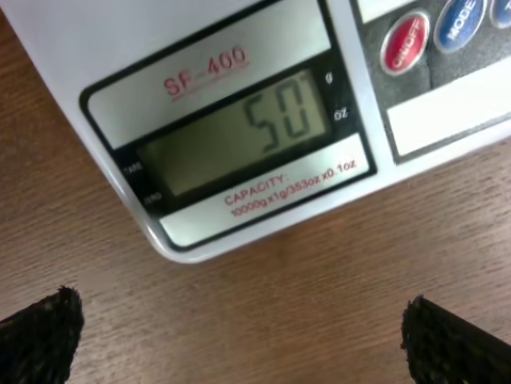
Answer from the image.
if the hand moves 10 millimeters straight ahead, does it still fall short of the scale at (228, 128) Yep.
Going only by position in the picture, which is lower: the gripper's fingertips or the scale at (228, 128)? The gripper's fingertips.
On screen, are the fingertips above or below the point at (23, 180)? Below.
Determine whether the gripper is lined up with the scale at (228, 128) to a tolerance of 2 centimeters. Nope.
